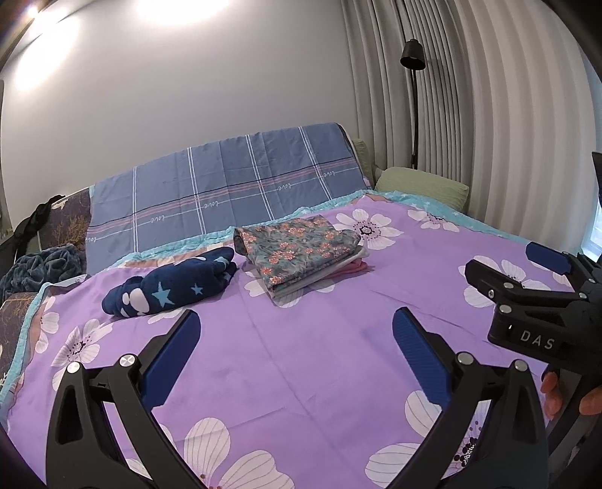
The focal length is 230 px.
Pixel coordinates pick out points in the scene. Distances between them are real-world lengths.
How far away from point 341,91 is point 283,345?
1630 mm

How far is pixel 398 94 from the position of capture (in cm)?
107.3

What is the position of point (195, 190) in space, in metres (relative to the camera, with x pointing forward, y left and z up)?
(0.953, 0.467, 0.242)

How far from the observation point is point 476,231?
0.59 m

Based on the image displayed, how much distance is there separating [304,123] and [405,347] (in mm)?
1474

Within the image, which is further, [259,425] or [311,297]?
[311,297]

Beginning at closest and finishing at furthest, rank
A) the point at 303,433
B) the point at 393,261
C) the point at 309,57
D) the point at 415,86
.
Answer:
the point at 303,433 < the point at 393,261 < the point at 415,86 < the point at 309,57

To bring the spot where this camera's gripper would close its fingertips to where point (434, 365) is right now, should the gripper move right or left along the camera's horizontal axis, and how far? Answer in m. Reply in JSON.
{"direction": "right", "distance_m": 0.051}

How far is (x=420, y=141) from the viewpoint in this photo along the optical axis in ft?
3.51

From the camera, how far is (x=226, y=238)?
0.89 meters

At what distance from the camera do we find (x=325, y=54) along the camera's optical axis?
1.20 metres

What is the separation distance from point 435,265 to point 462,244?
177 mm

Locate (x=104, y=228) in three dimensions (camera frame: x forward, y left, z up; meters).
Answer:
(0.769, 0.880, 0.072)

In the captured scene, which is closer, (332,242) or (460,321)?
(460,321)

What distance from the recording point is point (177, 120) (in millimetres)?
1023

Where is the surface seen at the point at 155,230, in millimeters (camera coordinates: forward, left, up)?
(846, 606, 62)

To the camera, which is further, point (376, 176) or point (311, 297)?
point (376, 176)

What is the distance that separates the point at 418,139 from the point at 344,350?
1238 millimetres

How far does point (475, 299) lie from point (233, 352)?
16.42 inches

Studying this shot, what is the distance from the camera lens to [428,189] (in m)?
0.93

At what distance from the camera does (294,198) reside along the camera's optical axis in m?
1.09

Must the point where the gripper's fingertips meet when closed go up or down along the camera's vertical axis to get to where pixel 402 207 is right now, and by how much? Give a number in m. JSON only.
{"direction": "up", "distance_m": 0.177}

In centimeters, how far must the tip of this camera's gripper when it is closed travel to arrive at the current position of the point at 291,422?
19.5

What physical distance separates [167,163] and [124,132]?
411 mm

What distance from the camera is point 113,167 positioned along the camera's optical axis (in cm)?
93.4

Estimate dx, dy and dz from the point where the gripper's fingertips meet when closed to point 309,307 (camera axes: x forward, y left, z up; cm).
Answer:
(26.1, -1.9, -7.5)

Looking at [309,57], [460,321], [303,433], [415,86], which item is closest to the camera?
[303,433]
